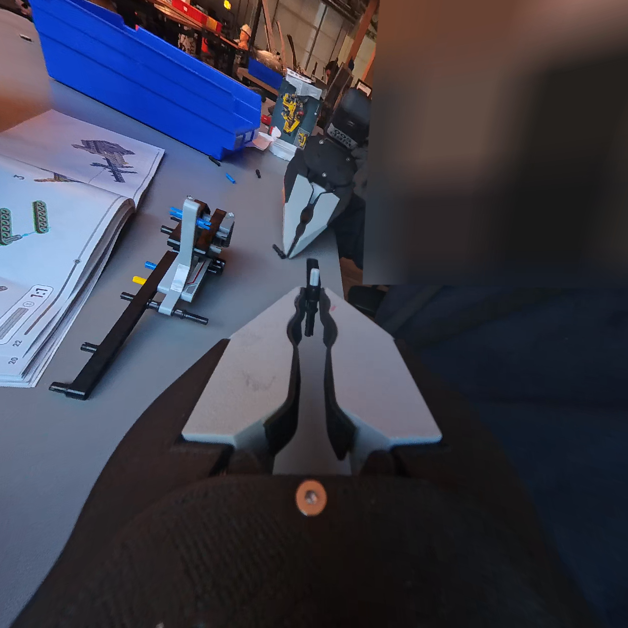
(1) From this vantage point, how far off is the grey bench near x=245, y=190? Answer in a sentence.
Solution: The grey bench near x=245, y=190 is at a depth of 428 mm.
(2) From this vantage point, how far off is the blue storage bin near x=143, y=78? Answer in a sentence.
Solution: The blue storage bin near x=143, y=78 is at a depth of 392 mm.
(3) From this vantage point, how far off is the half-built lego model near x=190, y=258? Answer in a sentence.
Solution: The half-built lego model near x=190, y=258 is at a depth of 184 mm.
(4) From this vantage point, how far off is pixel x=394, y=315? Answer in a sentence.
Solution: Pixel x=394, y=315 is at a depth of 327 mm.
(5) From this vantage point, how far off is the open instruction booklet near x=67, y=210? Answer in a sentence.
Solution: The open instruction booklet near x=67, y=210 is at a depth of 198 mm.
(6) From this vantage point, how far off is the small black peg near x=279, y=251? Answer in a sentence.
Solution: The small black peg near x=279, y=251 is at a depth of 331 mm.
